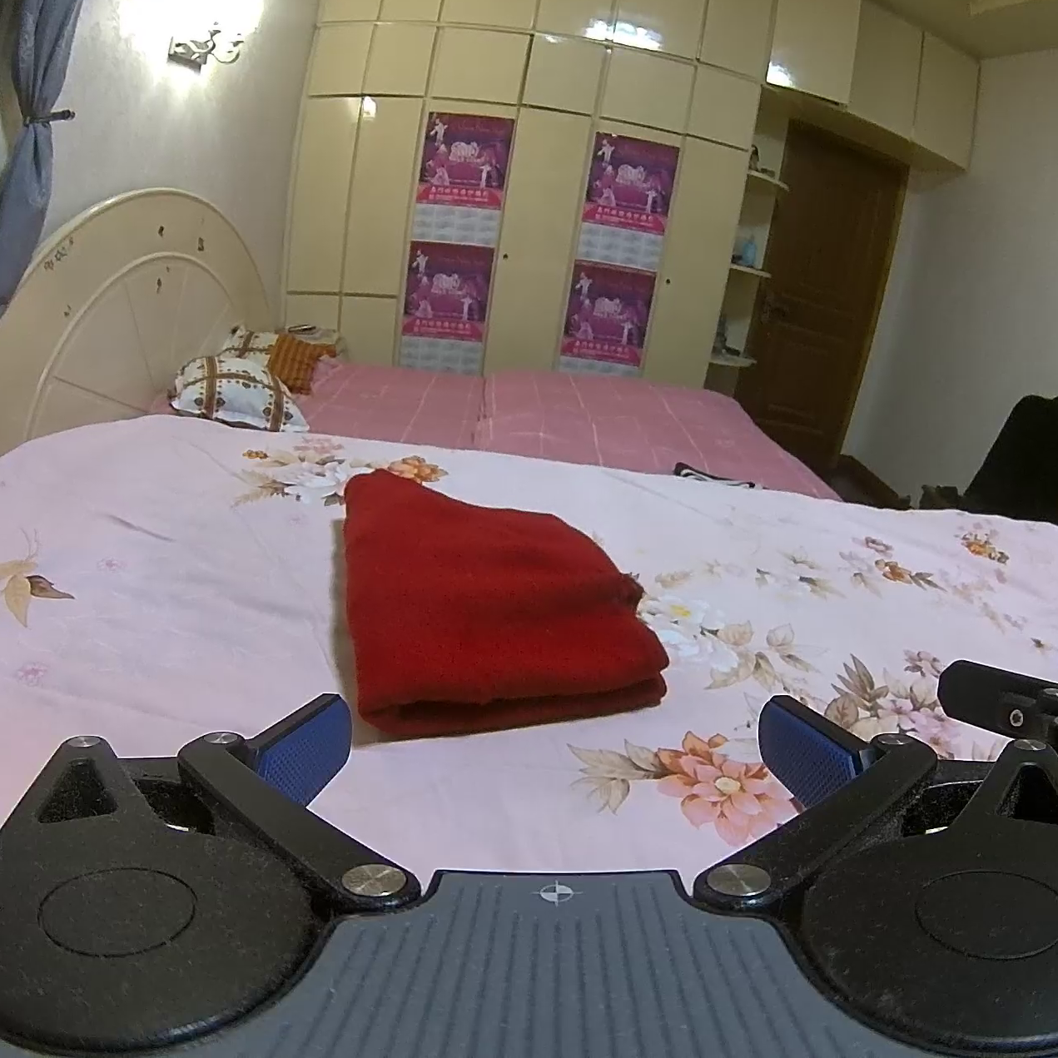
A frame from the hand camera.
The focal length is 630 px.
<question>The cream headboard at column 142, row 285 would fall on which page of a book spread, left or right, if the image is printed as-is?</question>
<answer>left</answer>
<question>If this photo were printed mirror-reversed across a two-page spread, which page would the cream headboard at column 142, row 285 be on, left or right?</question>
<answer>right</answer>
